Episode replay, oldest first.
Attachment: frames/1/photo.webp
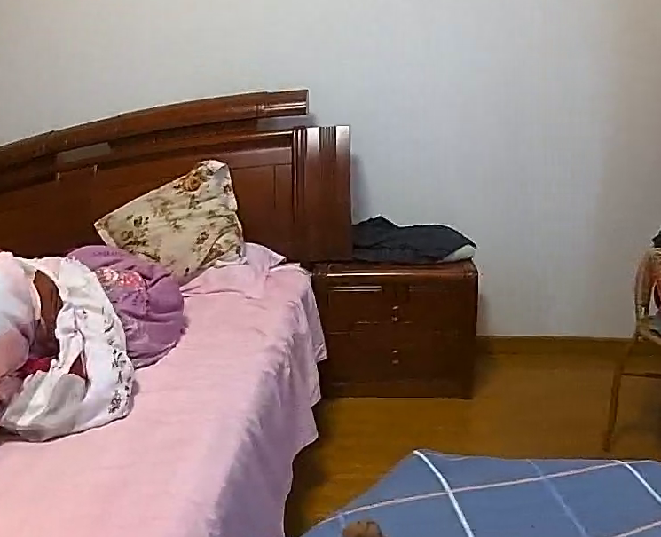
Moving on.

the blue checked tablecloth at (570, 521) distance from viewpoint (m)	0.37
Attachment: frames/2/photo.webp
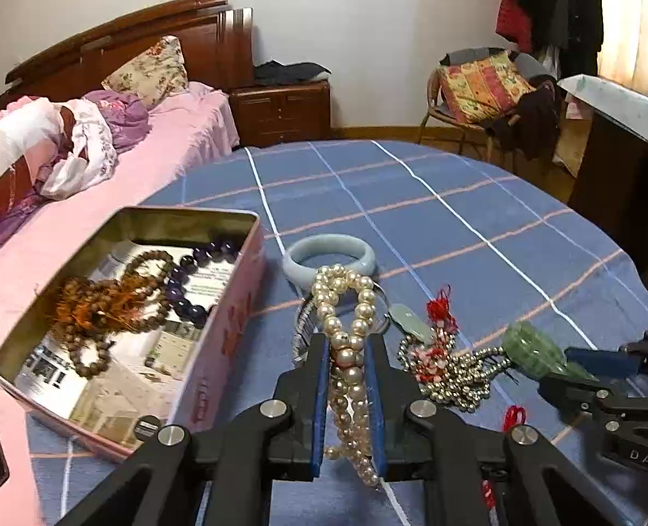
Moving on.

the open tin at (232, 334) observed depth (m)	0.20
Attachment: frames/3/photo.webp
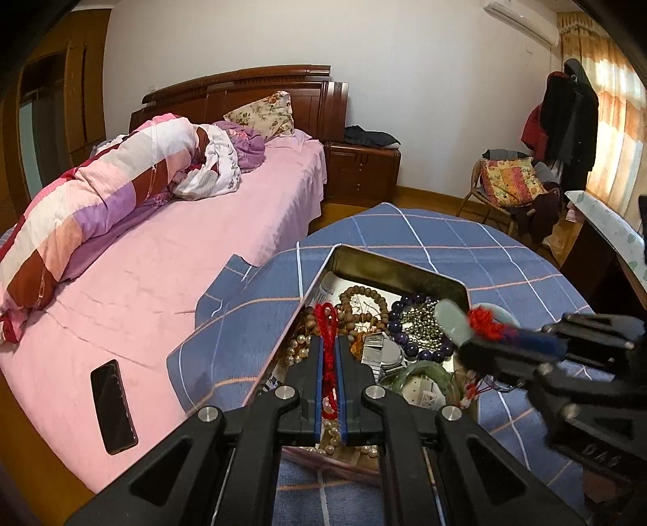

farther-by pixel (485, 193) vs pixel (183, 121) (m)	0.52
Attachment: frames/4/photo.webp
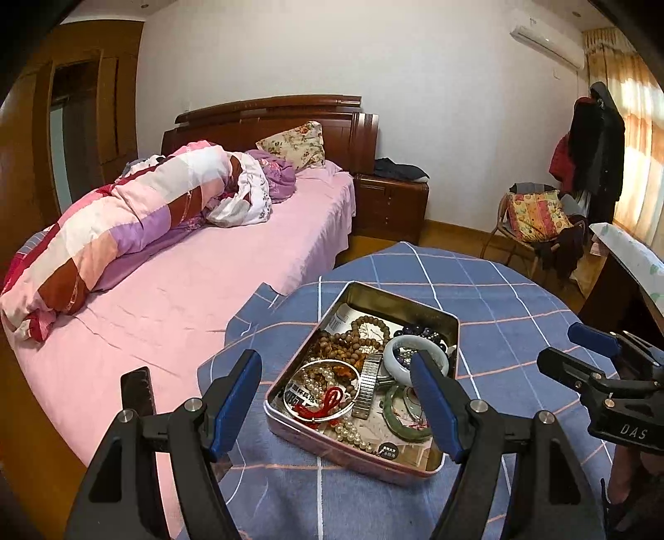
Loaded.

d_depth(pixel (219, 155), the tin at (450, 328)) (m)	0.58
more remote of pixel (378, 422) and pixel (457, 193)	pixel (457, 193)
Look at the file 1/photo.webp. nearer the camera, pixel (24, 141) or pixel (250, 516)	pixel (250, 516)
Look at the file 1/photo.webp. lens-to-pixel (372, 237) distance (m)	1.95
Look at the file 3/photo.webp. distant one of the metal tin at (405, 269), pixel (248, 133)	pixel (248, 133)
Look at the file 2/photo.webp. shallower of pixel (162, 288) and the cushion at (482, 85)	pixel (162, 288)
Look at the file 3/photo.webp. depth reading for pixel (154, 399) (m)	0.27
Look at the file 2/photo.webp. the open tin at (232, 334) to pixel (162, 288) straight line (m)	0.09
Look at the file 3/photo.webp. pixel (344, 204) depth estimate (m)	1.78
